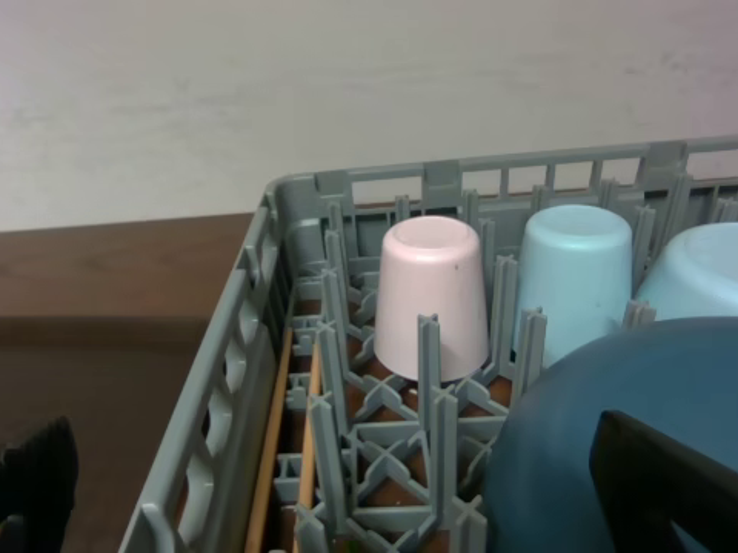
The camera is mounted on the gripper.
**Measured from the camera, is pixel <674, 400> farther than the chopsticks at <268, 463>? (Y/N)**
N

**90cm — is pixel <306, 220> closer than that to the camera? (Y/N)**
Y

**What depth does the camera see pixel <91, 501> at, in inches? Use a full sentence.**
The range from the camera to pixel <91, 501> is 10.9in.

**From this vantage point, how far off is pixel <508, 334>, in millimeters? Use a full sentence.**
The depth of pixel <508, 334> is 324mm.

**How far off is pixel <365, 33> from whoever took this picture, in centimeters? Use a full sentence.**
The estimated depth of pixel <365, 33> from the camera is 52.4cm.

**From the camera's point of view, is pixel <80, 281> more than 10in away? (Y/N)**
Y

